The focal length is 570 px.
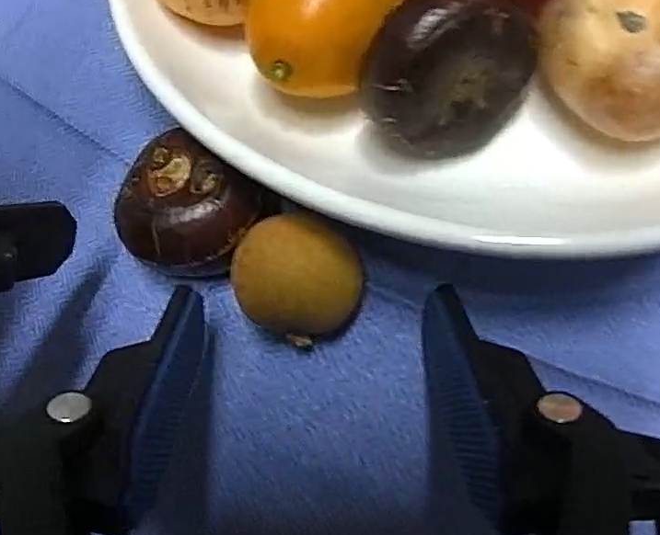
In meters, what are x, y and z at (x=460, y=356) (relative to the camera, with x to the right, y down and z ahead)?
(0.023, 0.016, 0.098)

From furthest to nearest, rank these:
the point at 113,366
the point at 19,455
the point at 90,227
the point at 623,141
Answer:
the point at 90,227, the point at 623,141, the point at 113,366, the point at 19,455

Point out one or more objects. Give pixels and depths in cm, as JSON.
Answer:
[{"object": "small tan fruit", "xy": [298, 278], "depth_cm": 11.8}, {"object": "dark brown fruit", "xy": [188, 213], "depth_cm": 12.7}, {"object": "blue patterned tablecloth", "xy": [643, 383], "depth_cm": 11.8}]

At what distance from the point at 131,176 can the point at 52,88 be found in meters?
0.07

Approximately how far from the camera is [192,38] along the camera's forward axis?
147mm

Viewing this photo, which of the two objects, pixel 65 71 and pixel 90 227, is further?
pixel 65 71

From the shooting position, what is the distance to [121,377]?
0.09 m

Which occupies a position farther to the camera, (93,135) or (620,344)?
(93,135)

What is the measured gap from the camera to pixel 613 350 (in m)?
0.12

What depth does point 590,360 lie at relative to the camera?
12.2cm

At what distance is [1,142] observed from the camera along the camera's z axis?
0.577 feet

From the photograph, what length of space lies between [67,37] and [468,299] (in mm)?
168

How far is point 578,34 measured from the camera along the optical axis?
0.11 m

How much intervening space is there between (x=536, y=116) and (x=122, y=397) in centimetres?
11.3

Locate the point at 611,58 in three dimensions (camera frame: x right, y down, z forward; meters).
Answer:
(0.061, -0.042, 0.103)

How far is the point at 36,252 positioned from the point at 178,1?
76 mm

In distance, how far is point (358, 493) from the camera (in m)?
0.12

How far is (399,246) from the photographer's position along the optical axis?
5.41 inches
